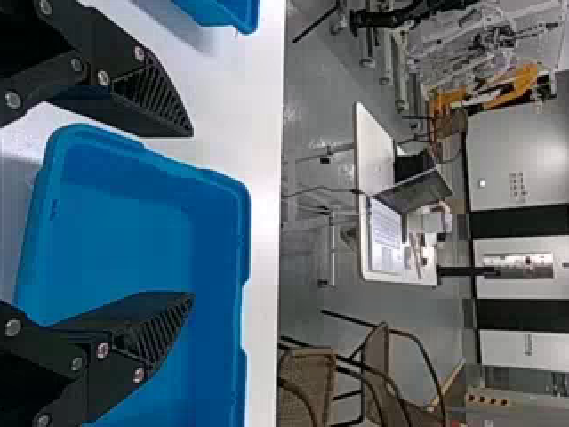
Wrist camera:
1. Which of pixel (x=422, y=109) or pixel (x=546, y=180) is the shorter distance from the camera?
pixel (x=422, y=109)
2. Which is closer to the camera if you compare pixel (x=143, y=25) and pixel (x=132, y=164)?
pixel (x=132, y=164)
3. Give me the depth of pixel (x=495, y=175).
8.62 m
4. quick q: pixel (x=409, y=54) farther from cam than pixel (x=290, y=378)? (yes/no)
yes
5. Please give distance of pixel (x=143, y=25) from pixel (x=495, y=175).
9.64 m
